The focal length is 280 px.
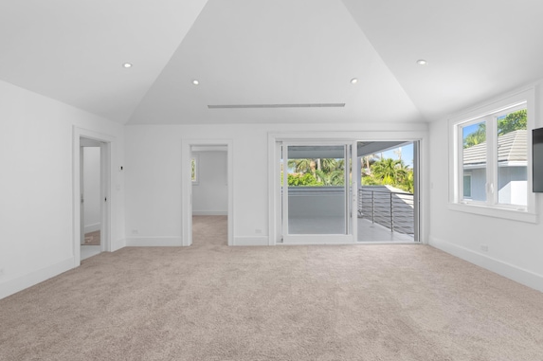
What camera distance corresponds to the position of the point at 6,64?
9.81 feet

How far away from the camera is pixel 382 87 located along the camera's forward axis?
14.3 ft

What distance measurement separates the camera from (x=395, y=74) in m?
4.02

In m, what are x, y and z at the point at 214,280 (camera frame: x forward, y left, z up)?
(3.53, 0.71, -1.26)

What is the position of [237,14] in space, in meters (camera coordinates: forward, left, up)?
(3.21, 0.39, 1.91)

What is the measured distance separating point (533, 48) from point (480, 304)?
8.60 feet

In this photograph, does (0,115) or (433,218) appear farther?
(433,218)

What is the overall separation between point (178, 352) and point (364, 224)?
247 inches

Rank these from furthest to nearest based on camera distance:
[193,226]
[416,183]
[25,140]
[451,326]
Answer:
[193,226], [416,183], [25,140], [451,326]

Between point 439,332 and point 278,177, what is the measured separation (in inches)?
143

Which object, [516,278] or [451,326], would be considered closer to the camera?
[451,326]

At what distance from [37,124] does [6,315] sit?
2232mm

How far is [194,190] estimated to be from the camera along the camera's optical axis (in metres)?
10.5

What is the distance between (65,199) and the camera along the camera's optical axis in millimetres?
4063

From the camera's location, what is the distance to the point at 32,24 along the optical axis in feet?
8.72

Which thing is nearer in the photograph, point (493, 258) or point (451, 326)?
point (451, 326)

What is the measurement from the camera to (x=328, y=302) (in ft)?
9.32

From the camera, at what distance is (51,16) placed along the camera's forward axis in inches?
103

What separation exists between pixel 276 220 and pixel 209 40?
3.28 meters

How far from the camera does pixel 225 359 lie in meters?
1.96

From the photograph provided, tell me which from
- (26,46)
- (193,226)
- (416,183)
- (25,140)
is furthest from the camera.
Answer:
(193,226)

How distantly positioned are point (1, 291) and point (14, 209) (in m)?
0.88

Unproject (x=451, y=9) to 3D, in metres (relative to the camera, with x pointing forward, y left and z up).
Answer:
(2.58, -1.71, 1.61)
